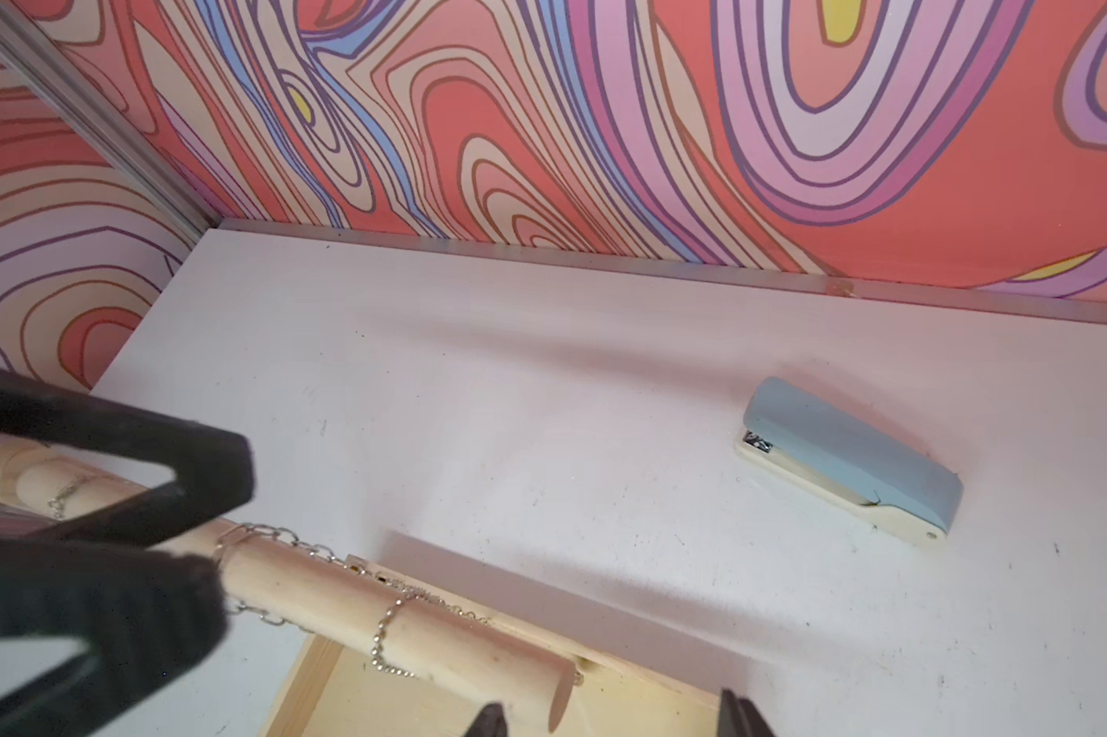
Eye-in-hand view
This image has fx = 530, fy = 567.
| true width of the smaller pale-blue stapler located at (821, 448) | 61 millimeters |
